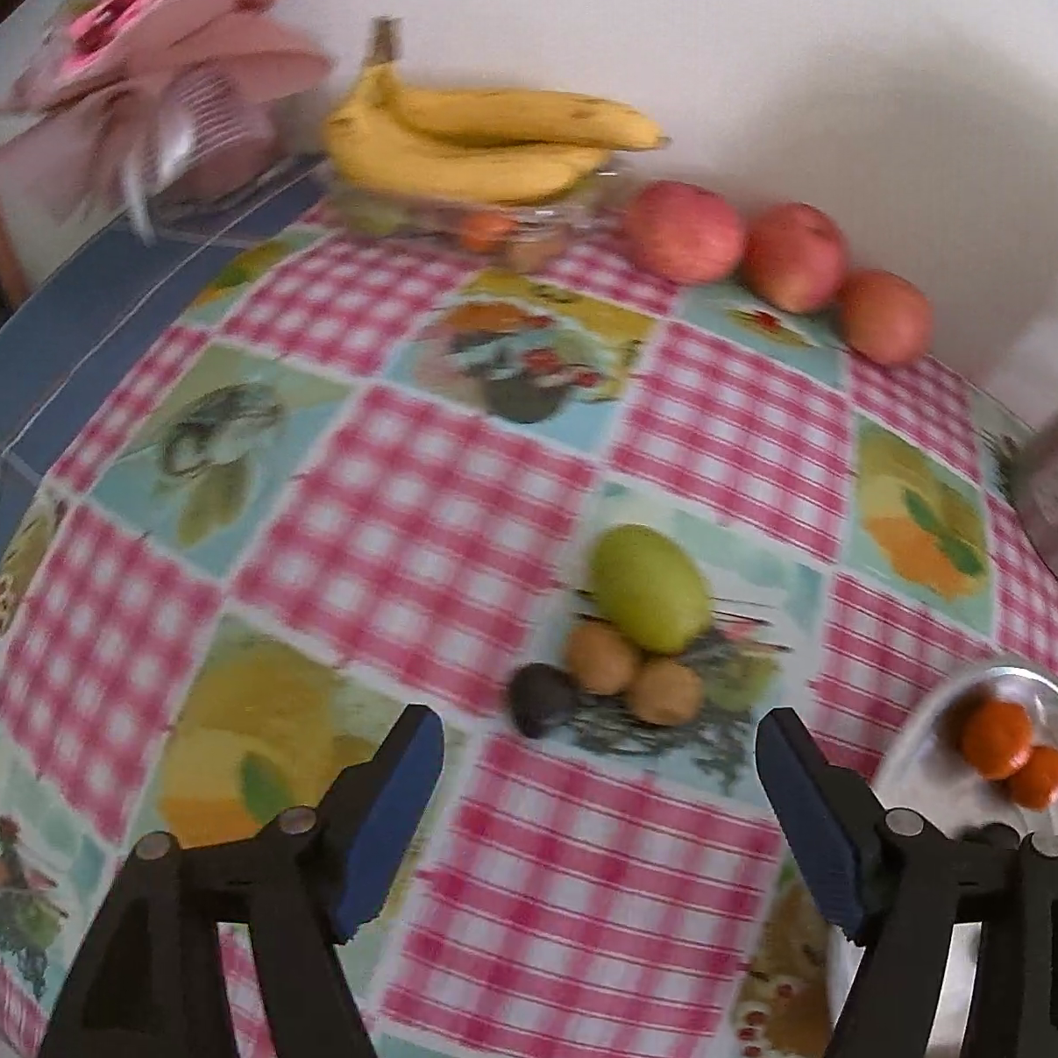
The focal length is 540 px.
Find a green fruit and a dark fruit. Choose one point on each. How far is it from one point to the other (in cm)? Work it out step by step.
Green fruit: pixel (650, 590), depth ≈ 18.7 cm
Dark fruit: pixel (543, 697), depth ≈ 18.0 cm
Difference across the image ≈ 5.2 cm
Depth difference = 18.7 − 18.0 = 0.7 cm
Total distance = √(difference across the image² + depth difference²) = √(5.2² + 0.7²) = 5.2 cm
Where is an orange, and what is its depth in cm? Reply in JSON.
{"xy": [996, 741], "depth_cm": 19.3}
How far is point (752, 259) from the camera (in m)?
0.312
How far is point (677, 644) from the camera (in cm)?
19.2
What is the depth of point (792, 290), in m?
0.308
